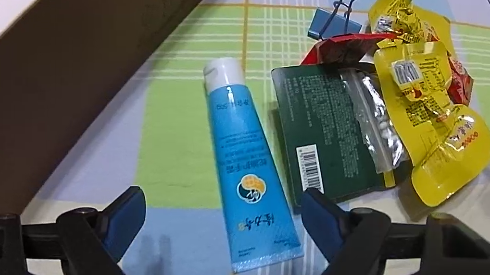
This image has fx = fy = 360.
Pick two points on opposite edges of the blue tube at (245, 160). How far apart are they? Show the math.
Real size ≈ 14.0 cm
Edges: (223, 58), (268, 264)
Size in the image = √((268 - 223)² + (264 - 58)²) = 211 px
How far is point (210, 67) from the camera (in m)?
0.24
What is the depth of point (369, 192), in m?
0.23
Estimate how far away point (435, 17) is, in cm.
30.1
